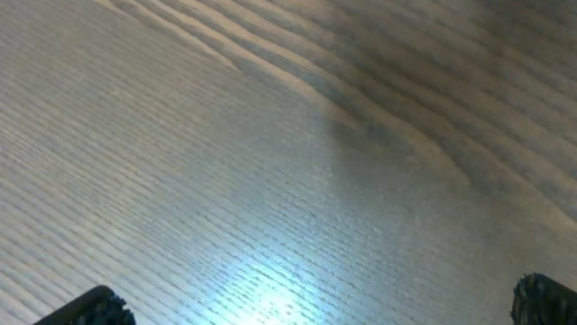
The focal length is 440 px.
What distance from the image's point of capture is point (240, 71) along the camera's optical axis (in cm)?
23.7

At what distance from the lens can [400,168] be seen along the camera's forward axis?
222 mm

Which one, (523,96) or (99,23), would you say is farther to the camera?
(99,23)

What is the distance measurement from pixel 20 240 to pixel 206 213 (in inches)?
4.31

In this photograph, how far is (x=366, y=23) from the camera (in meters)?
0.227

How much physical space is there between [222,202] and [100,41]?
115 mm

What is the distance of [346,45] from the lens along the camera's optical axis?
0.228 metres

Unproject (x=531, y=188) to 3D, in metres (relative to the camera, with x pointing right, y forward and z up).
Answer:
(0.121, 0.211, -0.013)

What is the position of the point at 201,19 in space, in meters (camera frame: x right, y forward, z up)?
(-0.047, 0.242, 0.078)

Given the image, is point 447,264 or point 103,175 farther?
point 103,175

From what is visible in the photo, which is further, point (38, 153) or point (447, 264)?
point (38, 153)

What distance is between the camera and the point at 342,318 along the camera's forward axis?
8.86 inches

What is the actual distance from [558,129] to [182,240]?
0.663 feet

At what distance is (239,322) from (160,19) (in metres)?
0.170

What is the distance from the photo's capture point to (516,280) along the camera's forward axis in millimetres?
211

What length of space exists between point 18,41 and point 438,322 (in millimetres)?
279

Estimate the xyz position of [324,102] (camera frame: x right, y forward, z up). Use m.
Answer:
(0.019, 0.229, 0.032)

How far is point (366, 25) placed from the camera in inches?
8.94

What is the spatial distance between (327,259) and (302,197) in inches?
1.35

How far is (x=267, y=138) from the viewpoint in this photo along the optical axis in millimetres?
234

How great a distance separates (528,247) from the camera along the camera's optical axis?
0.211 meters
